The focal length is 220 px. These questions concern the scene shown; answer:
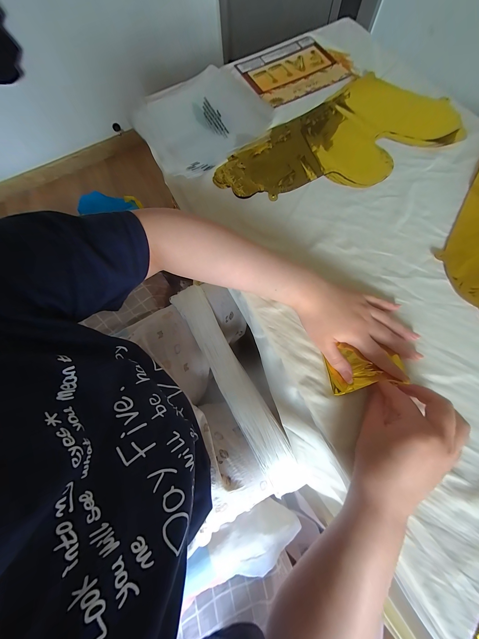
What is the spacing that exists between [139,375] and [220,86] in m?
0.601

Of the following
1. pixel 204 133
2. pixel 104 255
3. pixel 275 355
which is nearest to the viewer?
pixel 104 255

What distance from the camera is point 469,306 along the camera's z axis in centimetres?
31.5

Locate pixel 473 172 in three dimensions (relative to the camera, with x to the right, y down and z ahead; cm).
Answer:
(40.5, -25.4, 38.0)

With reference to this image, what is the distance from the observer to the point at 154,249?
29.6 centimetres

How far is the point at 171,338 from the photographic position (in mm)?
505

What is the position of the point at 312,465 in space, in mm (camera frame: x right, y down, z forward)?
(135, 270, 408)

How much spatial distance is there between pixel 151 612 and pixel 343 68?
0.888 metres

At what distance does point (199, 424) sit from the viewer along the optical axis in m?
0.456

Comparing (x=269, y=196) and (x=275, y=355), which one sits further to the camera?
(x=269, y=196)

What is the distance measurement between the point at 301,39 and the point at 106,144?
54.39 inches

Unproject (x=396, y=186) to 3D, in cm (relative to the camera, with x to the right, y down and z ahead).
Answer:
(27.2, -23.0, 38.1)

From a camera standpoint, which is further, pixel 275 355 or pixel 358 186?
pixel 358 186

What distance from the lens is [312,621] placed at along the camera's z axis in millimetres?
216

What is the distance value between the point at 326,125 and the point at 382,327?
409 mm

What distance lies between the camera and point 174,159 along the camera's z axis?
410 millimetres

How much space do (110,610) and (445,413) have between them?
33.1 centimetres

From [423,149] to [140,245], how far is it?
526mm

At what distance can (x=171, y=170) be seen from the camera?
1.300ft

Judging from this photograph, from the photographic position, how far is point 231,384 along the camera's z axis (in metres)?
0.479

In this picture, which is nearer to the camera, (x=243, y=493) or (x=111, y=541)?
(x=111, y=541)

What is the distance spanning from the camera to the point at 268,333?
1.041 ft

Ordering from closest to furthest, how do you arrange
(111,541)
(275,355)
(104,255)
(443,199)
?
(111,541)
(104,255)
(275,355)
(443,199)
